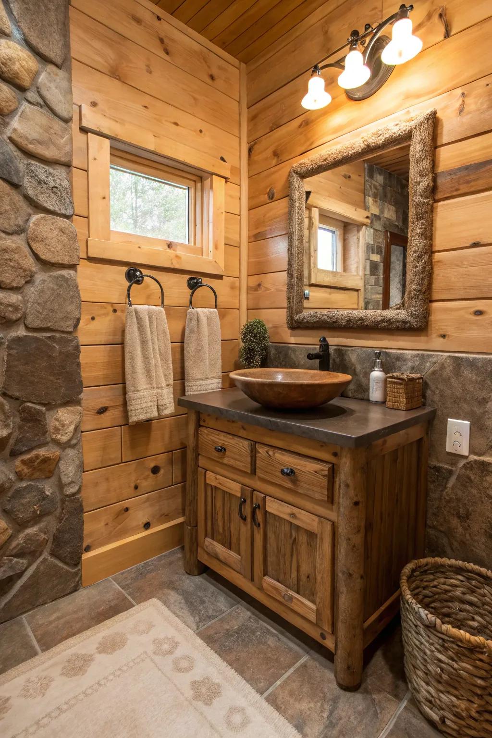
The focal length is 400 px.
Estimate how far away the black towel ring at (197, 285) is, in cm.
199.4
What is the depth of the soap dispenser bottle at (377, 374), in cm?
158.3
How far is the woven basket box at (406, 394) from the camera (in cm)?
144.6
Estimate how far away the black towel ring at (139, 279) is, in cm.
175.5
